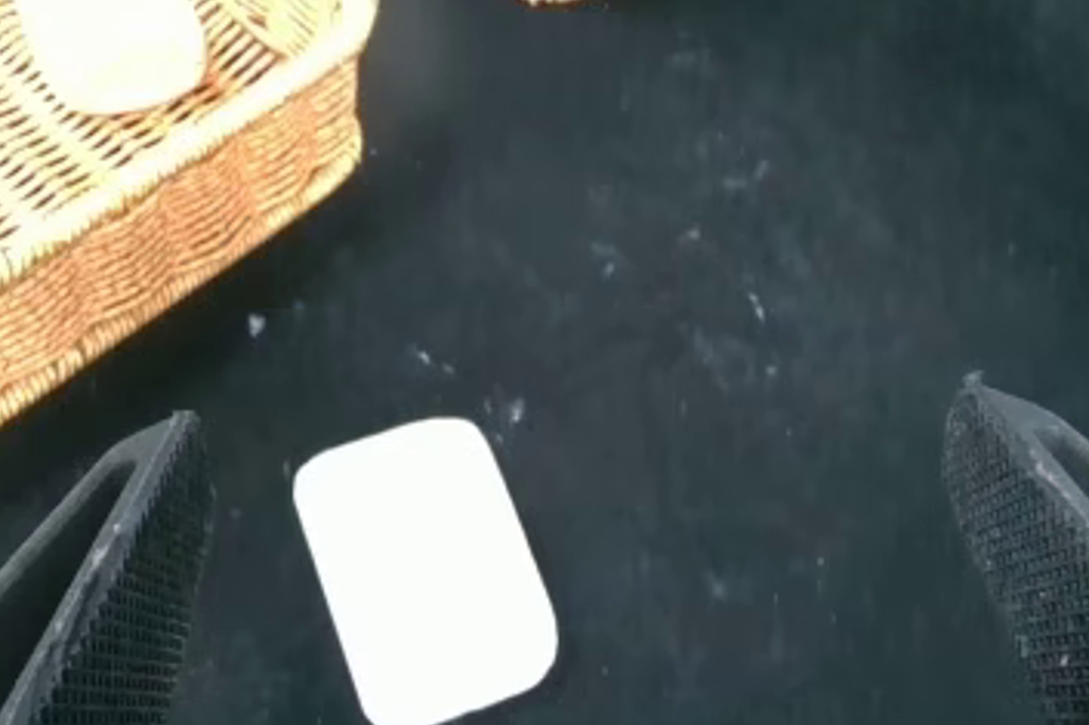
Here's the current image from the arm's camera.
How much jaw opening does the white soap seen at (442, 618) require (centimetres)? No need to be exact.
6 centimetres
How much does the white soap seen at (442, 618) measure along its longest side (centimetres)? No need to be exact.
9 centimetres
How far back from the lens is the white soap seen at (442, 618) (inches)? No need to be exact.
11 inches
